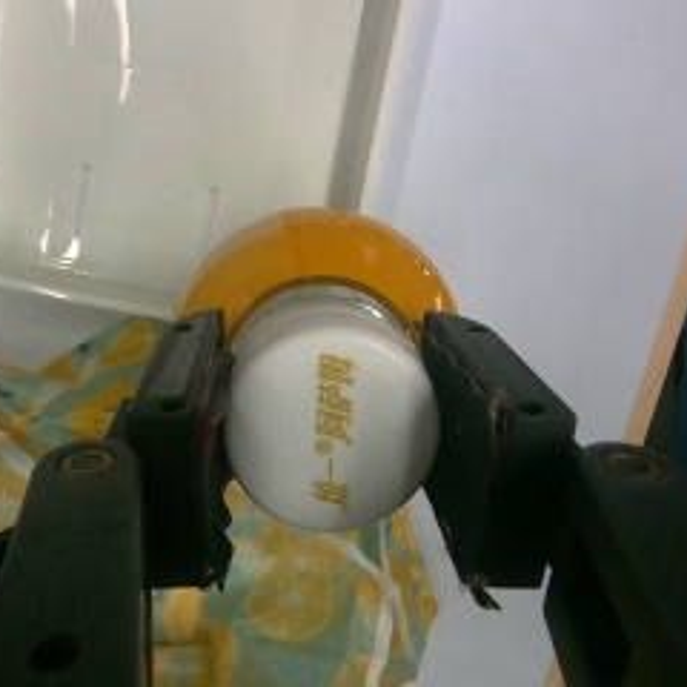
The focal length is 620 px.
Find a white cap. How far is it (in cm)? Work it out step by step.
Location: (330, 430)
Edge pixels: (230, 409), (436, 409)
Size in the image = 436 - 230 = 206 px
Physical size ~ 2.9 cm
Distance = focal length * physical size / size in the image = 620 * 2.9 / 206 = 8.7 cm
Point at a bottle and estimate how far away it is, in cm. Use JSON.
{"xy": [322, 284], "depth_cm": 11.7}
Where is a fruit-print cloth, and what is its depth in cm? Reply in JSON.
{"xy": [319, 616], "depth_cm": 30.5}
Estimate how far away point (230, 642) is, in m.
0.312
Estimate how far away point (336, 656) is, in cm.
29.5
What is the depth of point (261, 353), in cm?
8.7
